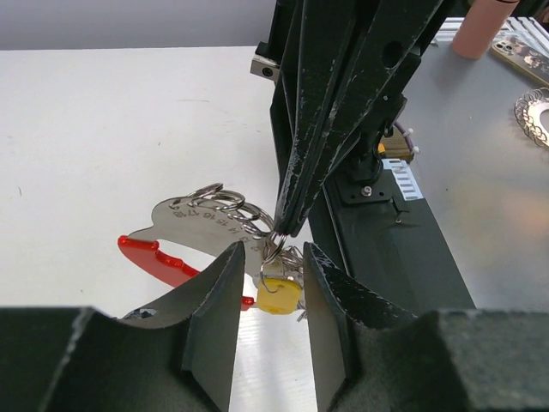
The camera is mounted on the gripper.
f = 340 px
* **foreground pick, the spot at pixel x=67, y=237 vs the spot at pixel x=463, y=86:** the spot at pixel x=67, y=237
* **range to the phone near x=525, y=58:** 631 millimetres
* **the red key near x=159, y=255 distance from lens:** 179 millimetres
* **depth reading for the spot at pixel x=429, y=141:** 510 millimetres
